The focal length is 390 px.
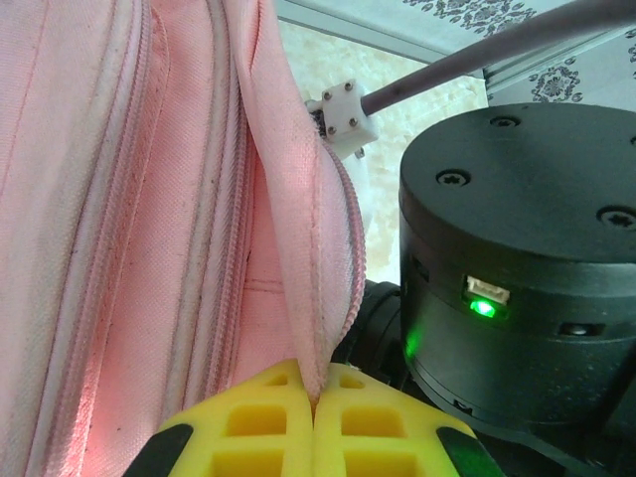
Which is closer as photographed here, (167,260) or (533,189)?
(533,189)

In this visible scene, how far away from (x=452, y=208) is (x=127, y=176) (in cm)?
8.7

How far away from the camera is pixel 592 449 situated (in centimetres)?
8.3

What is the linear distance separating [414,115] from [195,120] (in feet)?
1.52

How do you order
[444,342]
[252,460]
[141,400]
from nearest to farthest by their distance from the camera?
[252,460], [444,342], [141,400]

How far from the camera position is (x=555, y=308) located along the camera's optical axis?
0.06 m

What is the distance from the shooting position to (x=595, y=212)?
62mm

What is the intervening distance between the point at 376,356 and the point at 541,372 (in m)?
0.07

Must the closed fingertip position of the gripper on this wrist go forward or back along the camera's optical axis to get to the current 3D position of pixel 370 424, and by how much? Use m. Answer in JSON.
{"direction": "back", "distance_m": 0.021}

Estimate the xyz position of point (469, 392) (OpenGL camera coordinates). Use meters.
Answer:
(0.034, -0.032, -0.084)

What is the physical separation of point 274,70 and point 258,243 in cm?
4.7

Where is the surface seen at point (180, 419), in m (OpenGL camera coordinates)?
(-0.022, -0.030, -0.066)

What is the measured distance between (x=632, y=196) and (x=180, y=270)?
10.1cm

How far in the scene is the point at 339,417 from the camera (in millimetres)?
68

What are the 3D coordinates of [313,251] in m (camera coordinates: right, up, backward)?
(0.000, -0.002, -0.081)

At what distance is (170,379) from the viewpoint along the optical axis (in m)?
0.10

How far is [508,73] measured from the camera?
66.6cm

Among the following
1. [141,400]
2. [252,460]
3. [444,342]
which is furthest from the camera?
[141,400]

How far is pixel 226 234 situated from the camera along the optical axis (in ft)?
0.36

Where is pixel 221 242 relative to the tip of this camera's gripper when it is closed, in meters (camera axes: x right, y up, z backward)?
(-0.026, 0.034, -0.016)

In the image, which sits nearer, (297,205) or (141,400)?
(297,205)

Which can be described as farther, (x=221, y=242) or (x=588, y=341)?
(x=221, y=242)

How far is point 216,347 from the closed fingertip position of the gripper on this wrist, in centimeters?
3.2

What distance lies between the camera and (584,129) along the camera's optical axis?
8.0 cm

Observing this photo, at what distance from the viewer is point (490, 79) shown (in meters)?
0.69

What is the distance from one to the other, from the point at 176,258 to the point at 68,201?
1.23 inches

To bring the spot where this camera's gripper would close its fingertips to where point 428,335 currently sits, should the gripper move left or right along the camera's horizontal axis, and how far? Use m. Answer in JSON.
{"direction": "right", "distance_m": 0.025}
